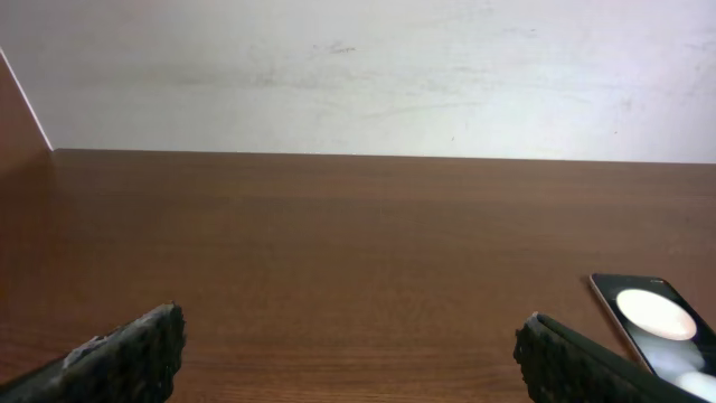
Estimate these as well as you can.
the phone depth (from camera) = 11.6 inches
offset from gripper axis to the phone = right 10.0 inches / down 6.0 inches
